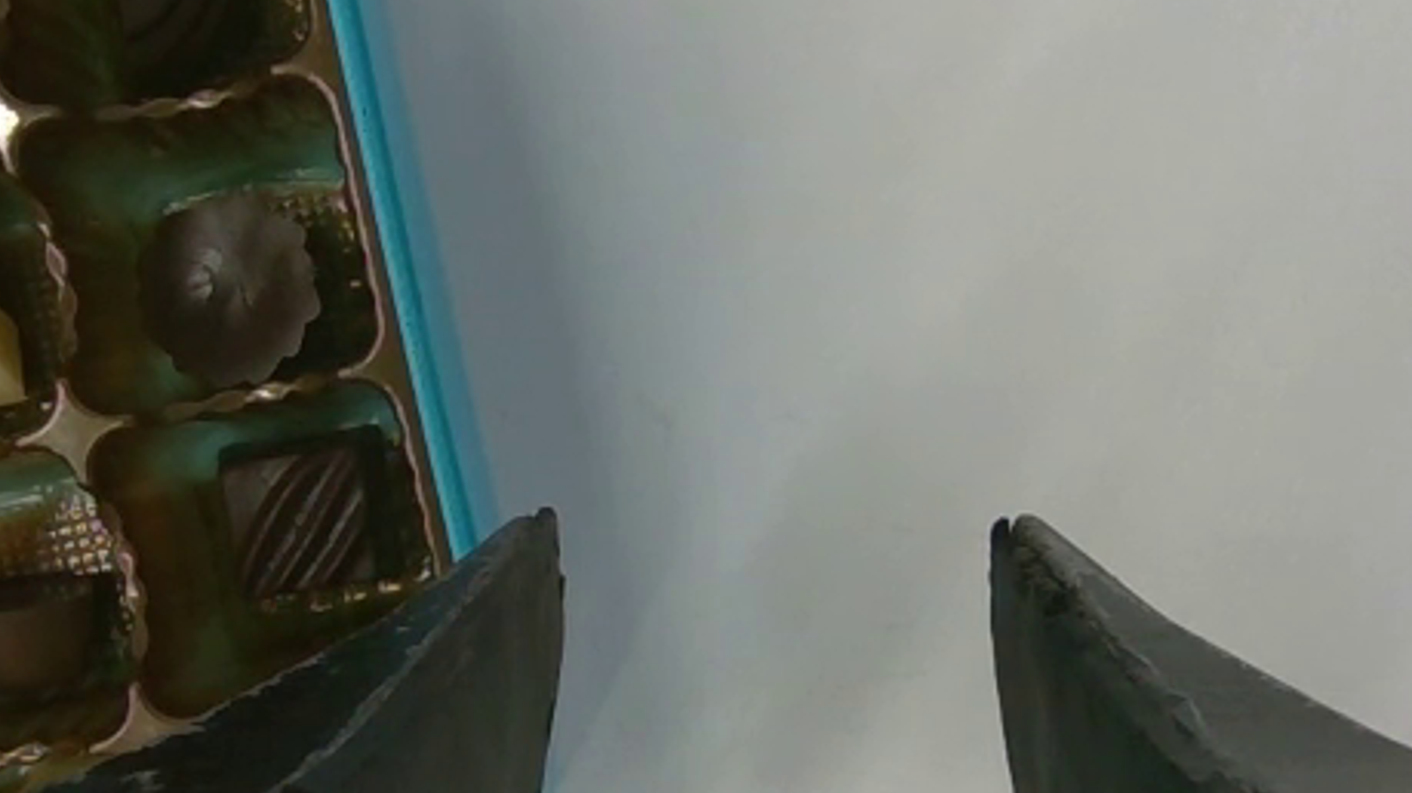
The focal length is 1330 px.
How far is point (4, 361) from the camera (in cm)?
18.6
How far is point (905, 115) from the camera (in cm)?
25.0
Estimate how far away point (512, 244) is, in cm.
23.7
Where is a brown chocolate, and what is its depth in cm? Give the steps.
Position in the image: (19, 625)
Edge pixels: (19, 576), (19, 696)
Span in the image = 696 - 576 = 120 px
True span: about 1.6 cm
Distance = focal length * true span / span in the image = 1330 * 1.6 / 120 = 17.7 cm
